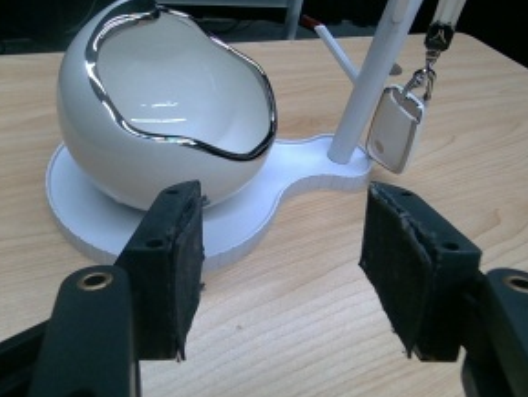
<question>A slot cut to match the width of the white egg-shaped bowl at [167, 105] is used for the fob. Is the slot too narrow or too wide for it?</question>
<answer>too wide</answer>
<question>If this photo were printed across a two-page spread, which page would the fob be on, left or right?</question>
<answer>right</answer>
<question>Would the white egg-shaped bowl at [167, 105] have to move leftward in the picture to reach its centre?</question>
<answer>no</answer>
